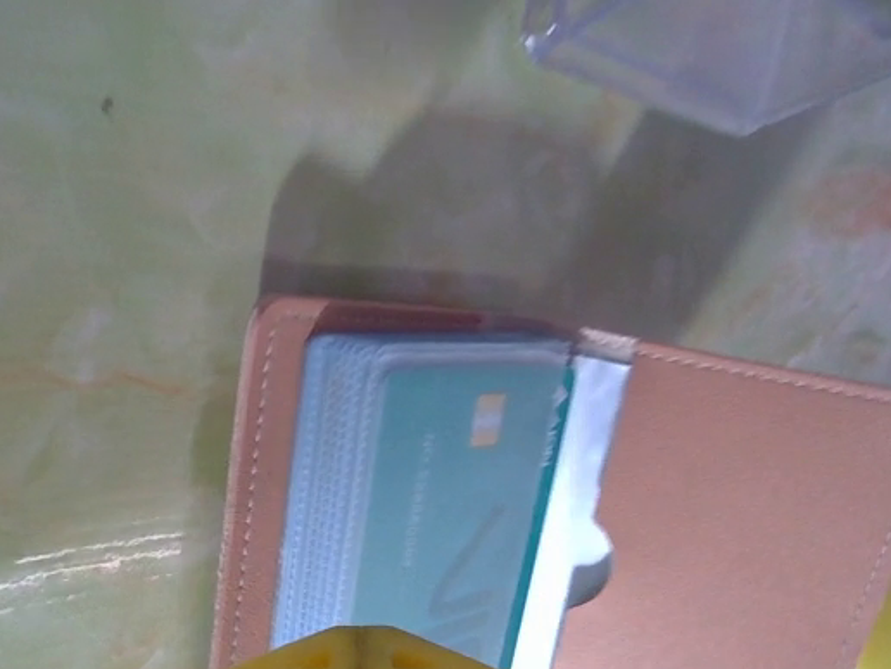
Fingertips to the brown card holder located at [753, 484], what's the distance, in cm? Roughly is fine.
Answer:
10
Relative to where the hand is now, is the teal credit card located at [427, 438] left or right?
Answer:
right
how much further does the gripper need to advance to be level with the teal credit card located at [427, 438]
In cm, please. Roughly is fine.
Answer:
4
